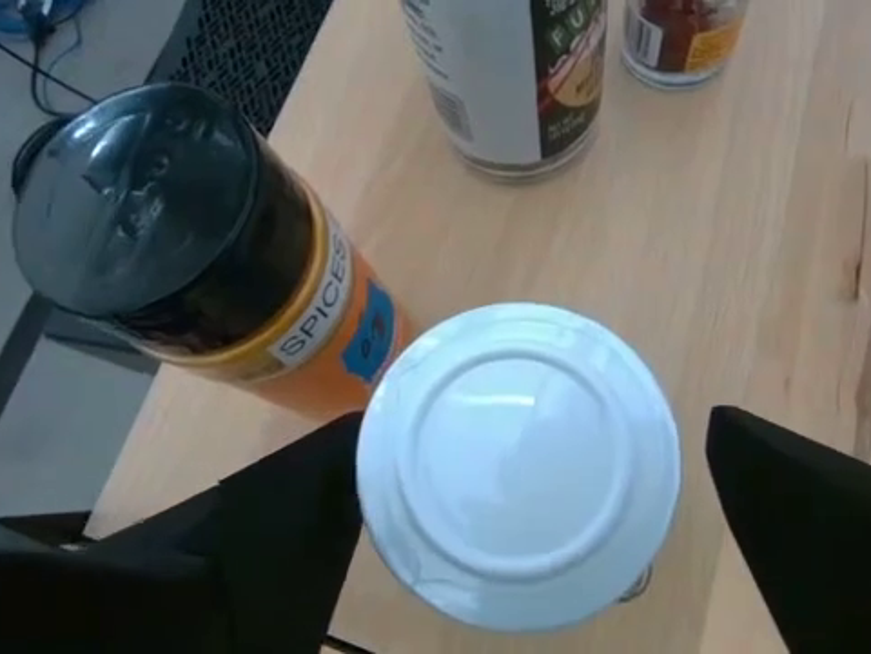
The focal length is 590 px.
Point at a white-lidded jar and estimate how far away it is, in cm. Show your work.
Position in the image: (519, 462)
Opposite edges: (447, 318), (588, 619)
Size in the image = sqrt((588 - 447)**2 + (619 - 318)**2) = 332 px
Actual size ~ 4.4 cm
Depth = focal length * actual size / size in the image = 590 * 4.4 / 332 = 7.8 cm
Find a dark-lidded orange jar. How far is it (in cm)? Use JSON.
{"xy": [184, 229], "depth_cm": 9.3}
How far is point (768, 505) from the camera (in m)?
0.087
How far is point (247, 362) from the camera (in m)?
0.115
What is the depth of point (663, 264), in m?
0.198
